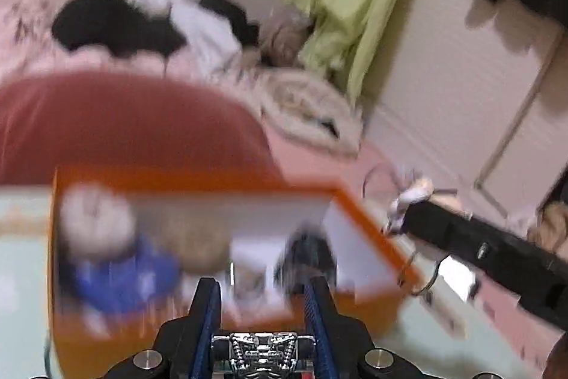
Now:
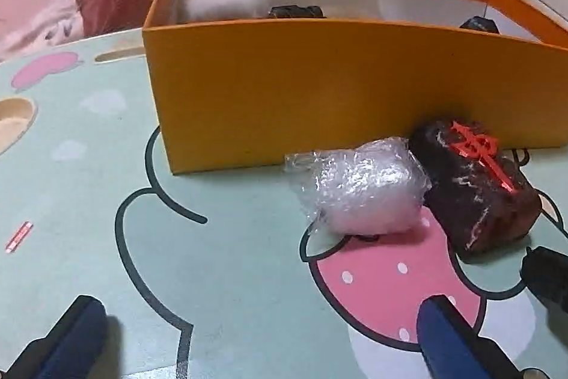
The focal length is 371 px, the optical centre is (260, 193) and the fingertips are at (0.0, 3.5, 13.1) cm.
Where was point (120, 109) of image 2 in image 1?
[15, 305]
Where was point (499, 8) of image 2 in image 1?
[338, 205]
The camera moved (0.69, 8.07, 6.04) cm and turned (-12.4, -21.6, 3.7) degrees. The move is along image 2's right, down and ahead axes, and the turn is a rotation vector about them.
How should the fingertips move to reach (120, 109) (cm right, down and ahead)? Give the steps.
Match in image 1: (15, 305)
Lens distortion: too large to triangulate
Depth ≈ 19.8 cm
Right of the camera ≈ -8.0 cm
Down from the camera ≈ -4.8 cm
Offset = (right, down, depth) - fingertips = (-8.0, -4.8, 19.8) - (0.0, 3.5, 13.1) = (-8.0, -8.3, 6.7) cm
Would the fingertips close on that exact spot? no
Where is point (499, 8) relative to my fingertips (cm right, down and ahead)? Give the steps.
Match in image 1: (338, 205)
Lens distortion: too large to triangulate
Depth ≈ 21.2 cm
Right of the camera ≈ 18.1 cm
Down from the camera ≈ -13.9 cm
Offset = (right, down, depth) - fingertips = (18.1, -13.9, 21.2) - (0.0, 3.5, 13.1) = (18.1, -17.4, 8.1) cm
Would the fingertips close on that exact spot? no
